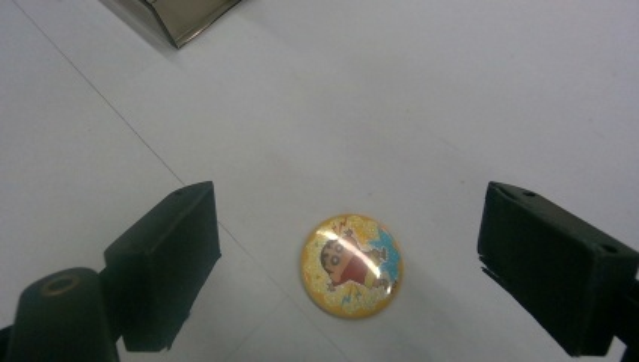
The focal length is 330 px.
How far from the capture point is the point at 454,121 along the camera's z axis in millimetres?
175

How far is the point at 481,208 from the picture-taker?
0.155 meters

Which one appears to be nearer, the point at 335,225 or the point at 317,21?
the point at 335,225

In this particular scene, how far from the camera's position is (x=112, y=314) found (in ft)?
0.211

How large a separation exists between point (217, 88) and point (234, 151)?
4.4cm

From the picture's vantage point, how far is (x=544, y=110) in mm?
176

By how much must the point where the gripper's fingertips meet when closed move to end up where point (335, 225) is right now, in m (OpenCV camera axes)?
(-0.002, 0.013, 0.034)

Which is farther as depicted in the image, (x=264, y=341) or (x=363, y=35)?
(x=363, y=35)

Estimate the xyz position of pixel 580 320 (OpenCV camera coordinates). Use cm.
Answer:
(5.2, 2.8, 6.5)

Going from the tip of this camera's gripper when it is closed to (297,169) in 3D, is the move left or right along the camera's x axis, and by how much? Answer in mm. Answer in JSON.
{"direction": "left", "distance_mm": 20}

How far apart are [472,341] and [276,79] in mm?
163

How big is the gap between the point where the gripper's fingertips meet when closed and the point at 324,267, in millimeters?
41

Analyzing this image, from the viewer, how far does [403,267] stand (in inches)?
5.72

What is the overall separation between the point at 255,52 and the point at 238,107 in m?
0.042

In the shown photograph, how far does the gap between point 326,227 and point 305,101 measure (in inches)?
2.97

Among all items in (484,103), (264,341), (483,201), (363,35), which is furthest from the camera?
(363,35)

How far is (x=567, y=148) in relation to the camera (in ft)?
0.546

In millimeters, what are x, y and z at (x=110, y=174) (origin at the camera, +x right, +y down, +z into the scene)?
(-108, -3, 170)

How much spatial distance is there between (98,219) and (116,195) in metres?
0.014

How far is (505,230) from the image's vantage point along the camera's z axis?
86 millimetres

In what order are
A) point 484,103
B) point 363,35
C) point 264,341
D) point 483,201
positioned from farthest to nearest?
point 363,35 > point 484,103 > point 483,201 > point 264,341

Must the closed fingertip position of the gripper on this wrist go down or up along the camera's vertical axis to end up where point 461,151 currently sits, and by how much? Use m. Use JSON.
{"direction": "up", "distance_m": 0.021}

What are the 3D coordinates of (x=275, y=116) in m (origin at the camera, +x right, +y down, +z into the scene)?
(-0.024, -0.035, 0.180)

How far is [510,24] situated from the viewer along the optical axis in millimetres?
202

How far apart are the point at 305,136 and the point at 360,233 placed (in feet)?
0.200

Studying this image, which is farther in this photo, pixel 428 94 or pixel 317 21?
pixel 317 21

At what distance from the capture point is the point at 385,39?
20.0 centimetres
